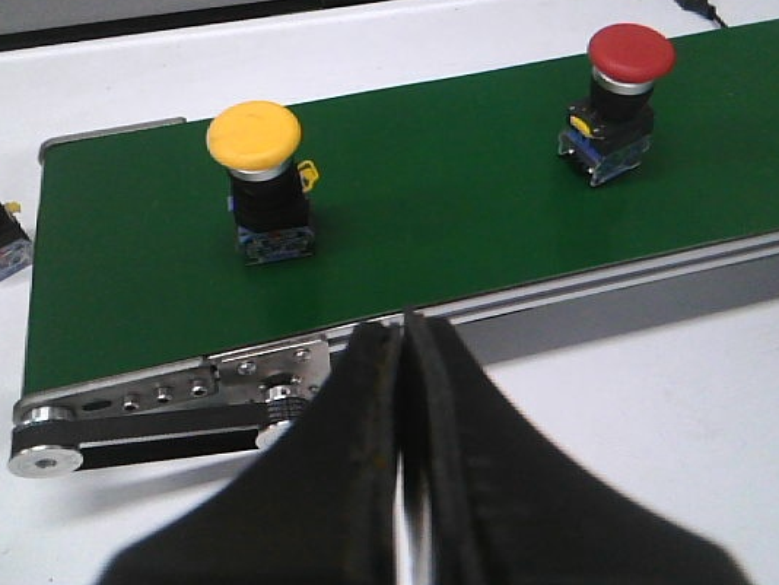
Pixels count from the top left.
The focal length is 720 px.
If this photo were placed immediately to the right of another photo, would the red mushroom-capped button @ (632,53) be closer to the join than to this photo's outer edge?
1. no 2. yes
1
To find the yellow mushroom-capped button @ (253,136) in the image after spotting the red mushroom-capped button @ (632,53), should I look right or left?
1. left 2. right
1
